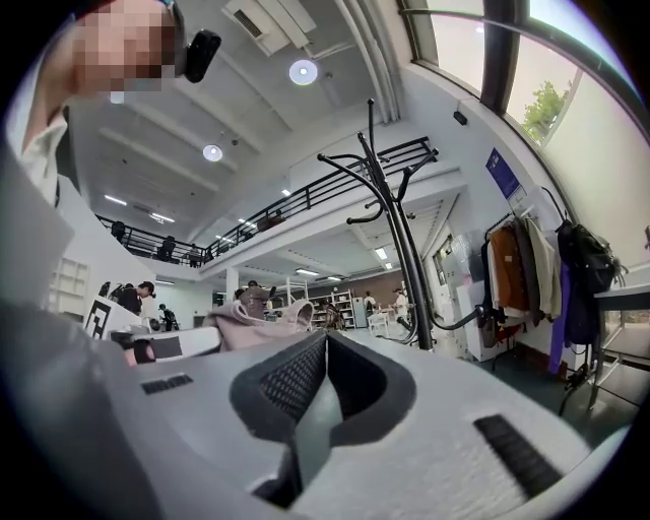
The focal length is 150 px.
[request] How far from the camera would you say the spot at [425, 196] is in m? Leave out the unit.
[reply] 1.93
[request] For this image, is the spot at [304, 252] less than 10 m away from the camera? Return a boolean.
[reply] true
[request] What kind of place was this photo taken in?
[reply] It is a large, high-ceilinged indoor workspace with an upper balcony.
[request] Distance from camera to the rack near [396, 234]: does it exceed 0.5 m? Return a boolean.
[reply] false
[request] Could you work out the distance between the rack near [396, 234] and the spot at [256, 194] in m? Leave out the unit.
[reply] 5.46
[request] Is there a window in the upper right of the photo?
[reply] Yes, there is
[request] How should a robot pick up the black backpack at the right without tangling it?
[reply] Lift it by its top strap
